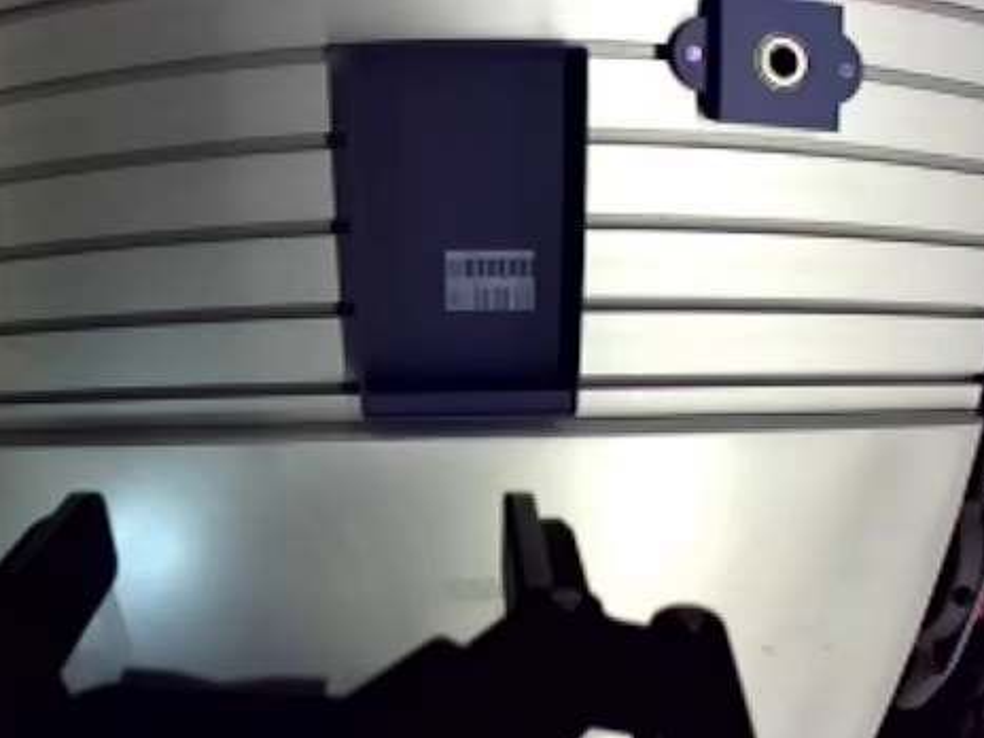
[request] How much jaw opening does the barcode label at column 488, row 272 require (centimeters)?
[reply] 3.4
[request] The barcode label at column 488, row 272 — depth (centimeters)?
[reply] 45.7
